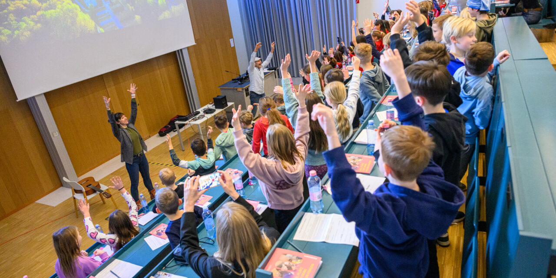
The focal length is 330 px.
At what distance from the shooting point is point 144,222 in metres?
3.10

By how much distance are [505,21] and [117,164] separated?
636 cm

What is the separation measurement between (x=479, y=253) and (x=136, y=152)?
13.4ft

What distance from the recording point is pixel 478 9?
378 cm

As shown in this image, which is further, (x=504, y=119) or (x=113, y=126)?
(x=113, y=126)

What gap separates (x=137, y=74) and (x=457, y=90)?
634cm

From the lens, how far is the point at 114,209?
188 inches

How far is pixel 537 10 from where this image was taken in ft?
14.7

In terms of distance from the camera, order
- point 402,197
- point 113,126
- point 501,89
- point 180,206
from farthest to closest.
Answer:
point 113,126
point 180,206
point 501,89
point 402,197

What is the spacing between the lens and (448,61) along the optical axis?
7.53 feet

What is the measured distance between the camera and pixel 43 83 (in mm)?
5180

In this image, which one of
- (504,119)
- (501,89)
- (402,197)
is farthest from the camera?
(501,89)

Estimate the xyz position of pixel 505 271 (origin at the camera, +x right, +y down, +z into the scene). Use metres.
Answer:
(0.83, 0.48, 1.22)

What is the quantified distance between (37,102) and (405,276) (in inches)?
228

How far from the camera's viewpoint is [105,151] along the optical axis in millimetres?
6352

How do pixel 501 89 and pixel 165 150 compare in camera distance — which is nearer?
pixel 501 89

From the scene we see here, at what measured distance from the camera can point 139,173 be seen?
19.6 feet

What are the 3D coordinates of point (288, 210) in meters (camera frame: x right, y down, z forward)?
(0.08, 0.53, 2.47)

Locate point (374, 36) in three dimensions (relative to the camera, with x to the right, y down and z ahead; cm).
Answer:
(143, -152, 494)

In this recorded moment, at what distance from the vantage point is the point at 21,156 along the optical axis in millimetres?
5199

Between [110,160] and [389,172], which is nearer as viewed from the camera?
[389,172]

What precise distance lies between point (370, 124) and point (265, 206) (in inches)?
44.4

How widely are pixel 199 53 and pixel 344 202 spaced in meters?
7.80
